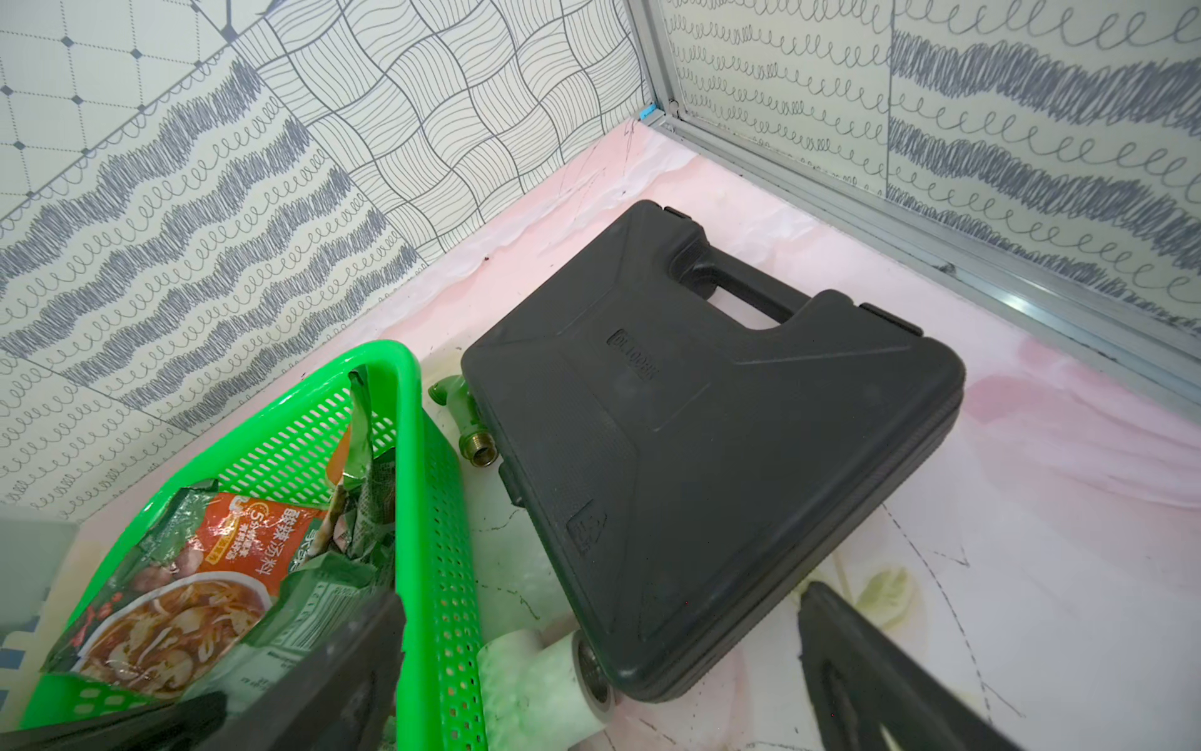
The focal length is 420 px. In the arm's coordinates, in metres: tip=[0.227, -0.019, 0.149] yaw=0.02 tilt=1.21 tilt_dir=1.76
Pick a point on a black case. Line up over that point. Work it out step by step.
Black case: at (682, 422)
Where the gripper would land: (697, 666)
Gap right in the image ~ 0.012 m (as if seen from straight overhead; perspective puts the point's pixel left of the landing spot)
Gap up in the image ~ 0.088 m
Image right, in the arm's axes = (cos(yaw), sin(yaw)) = (cos(0.02), sin(0.02)) = (1.000, 0.020)
Image up, in the arm's axes = (-sin(yaw), cos(yaw)) = (-0.020, 1.000)
Move = gap right * image right + gap up * image up = 0.012 * (1.000, 0.020) + 0.088 * (-0.020, 1.000) = (0.010, 0.088) m
New position = tip + move = (0.227, -0.019) + (0.010, 0.088) = (0.237, 0.069) m
Length of the move = sqrt(0.010**2 + 0.088**2) = 0.089 m
Already lined up (within 0.02 m)? 0.089 >= 0.02, so no
